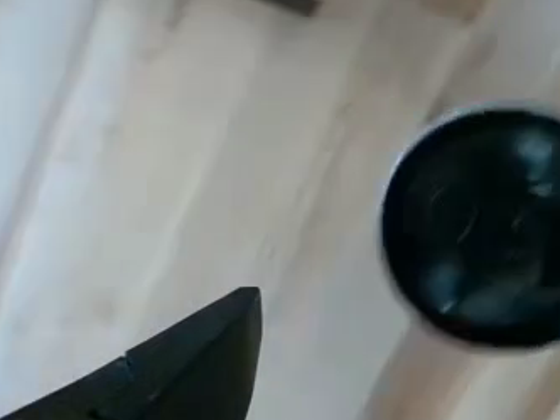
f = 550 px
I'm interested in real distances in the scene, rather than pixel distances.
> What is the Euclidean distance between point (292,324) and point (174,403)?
roughly 23.1 cm
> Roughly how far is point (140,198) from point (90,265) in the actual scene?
roughly 5.3 cm
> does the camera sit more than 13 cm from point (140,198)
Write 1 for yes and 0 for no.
1
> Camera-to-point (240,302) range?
roughly 9.9 cm
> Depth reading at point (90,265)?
roughly 33.3 cm
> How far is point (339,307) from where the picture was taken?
roughly 28.8 cm
